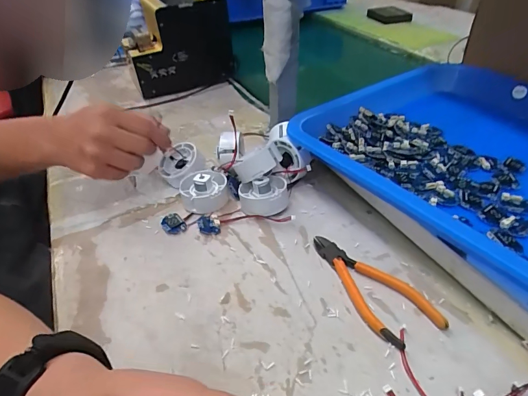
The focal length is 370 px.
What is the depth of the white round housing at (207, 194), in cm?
42.4
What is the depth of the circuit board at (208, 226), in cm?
40.0
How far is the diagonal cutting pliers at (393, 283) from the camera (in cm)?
33.3
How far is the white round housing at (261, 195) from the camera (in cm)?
41.4
